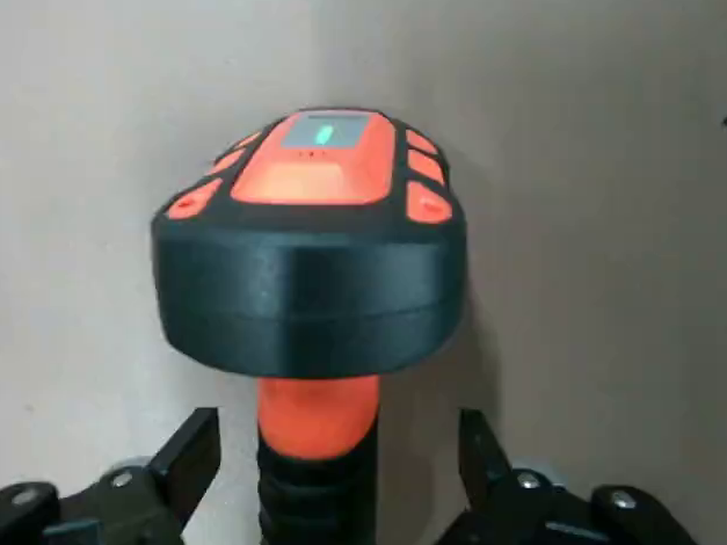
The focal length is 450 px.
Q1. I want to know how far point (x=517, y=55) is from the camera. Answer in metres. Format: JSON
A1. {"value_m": 0.163}

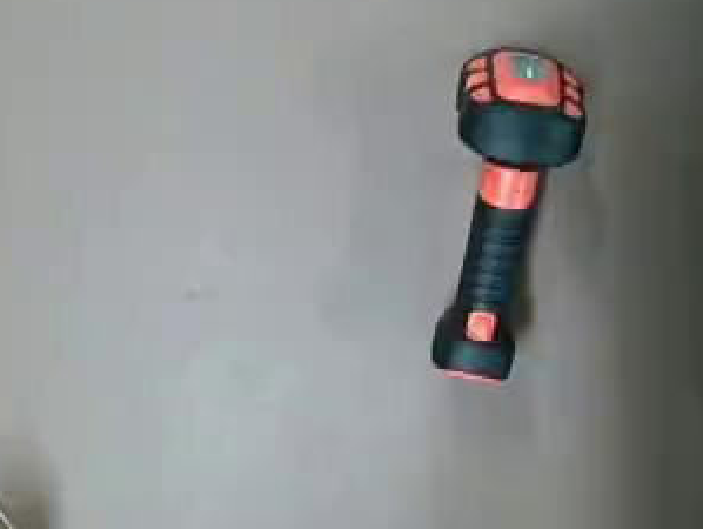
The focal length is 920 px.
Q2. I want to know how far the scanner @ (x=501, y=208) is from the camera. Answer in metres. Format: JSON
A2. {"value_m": 0.514}

